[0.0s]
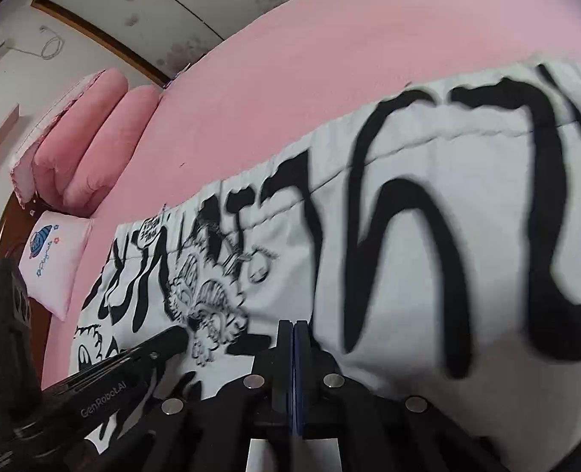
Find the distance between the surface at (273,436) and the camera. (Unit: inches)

2.5 inches

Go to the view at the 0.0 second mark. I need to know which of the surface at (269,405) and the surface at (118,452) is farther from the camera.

the surface at (269,405)

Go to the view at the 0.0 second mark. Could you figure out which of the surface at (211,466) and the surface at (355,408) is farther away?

the surface at (355,408)

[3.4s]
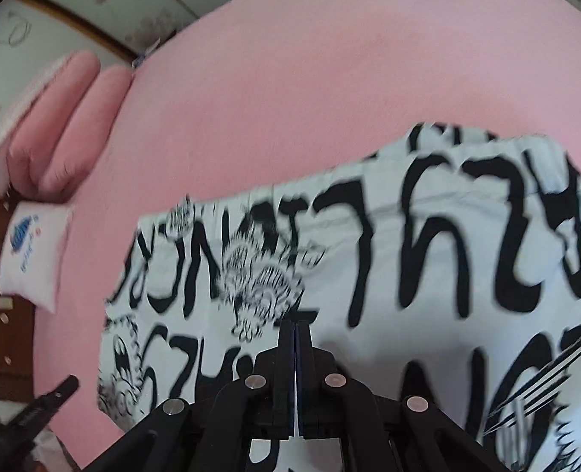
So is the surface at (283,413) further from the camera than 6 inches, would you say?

no

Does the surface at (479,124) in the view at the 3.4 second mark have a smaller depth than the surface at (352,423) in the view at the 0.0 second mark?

no

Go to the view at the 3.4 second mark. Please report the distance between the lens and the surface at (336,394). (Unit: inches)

2.7 inches

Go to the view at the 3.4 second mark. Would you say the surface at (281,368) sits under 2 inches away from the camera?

no

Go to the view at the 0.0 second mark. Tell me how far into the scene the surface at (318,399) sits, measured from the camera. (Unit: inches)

2.9 inches

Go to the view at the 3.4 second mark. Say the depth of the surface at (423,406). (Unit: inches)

2.2 inches

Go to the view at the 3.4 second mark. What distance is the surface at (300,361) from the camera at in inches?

3.4 inches

